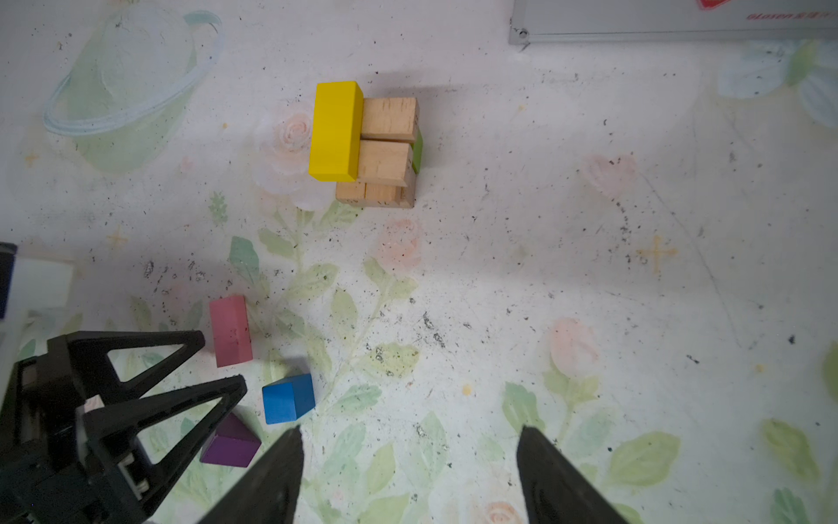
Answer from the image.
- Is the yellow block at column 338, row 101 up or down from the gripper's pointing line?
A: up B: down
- A
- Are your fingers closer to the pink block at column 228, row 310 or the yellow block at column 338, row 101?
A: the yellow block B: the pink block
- A
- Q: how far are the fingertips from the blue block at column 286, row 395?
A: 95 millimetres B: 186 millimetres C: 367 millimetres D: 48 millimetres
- B
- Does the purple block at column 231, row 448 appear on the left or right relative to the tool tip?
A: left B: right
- A
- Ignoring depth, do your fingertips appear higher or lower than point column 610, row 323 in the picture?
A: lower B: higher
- A
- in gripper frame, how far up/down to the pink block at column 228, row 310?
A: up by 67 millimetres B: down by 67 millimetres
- B
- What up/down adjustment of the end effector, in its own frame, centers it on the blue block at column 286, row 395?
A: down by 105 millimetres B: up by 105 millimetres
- A
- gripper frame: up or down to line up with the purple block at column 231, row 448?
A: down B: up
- A
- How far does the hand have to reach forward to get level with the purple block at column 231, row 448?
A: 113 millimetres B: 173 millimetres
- A
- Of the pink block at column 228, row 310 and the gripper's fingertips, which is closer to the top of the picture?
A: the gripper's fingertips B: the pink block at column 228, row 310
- B
